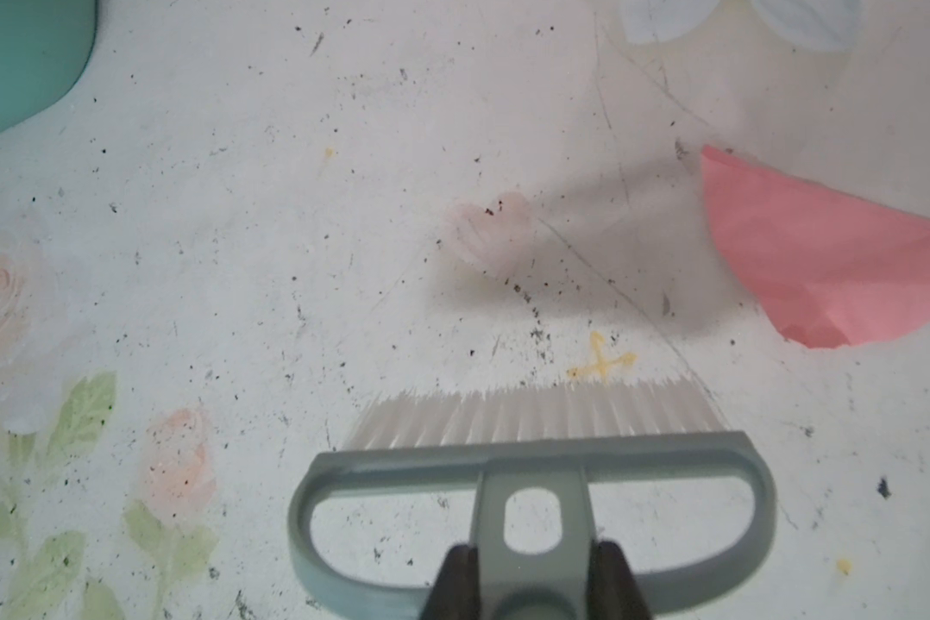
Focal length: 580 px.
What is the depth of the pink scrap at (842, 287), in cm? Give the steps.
Physical size ≈ 4.9 cm
Edges: (823, 348), (870, 202)
Apparent size = √((870 - 823)² + (348 - 202)²) = 153 px
Distance from the camera = focal length × physical size / apparent size = 580 × 4.9 / 153 = 18.6 cm
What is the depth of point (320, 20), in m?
0.271
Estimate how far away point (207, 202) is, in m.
0.277
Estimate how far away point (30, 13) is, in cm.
28.0
